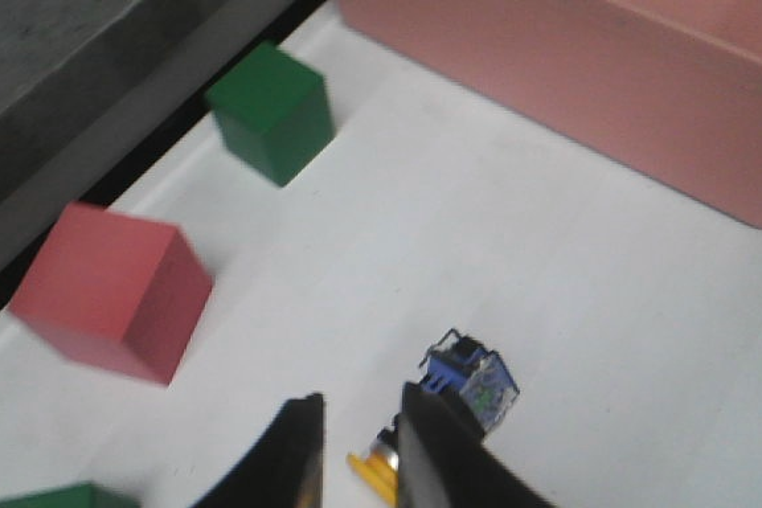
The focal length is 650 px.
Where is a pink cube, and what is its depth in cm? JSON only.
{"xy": [115, 287], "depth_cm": 29.4}
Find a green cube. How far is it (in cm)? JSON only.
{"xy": [269, 105], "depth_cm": 34.8}
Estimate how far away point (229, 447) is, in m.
0.314
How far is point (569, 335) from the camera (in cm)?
31.9
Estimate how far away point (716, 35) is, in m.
0.385
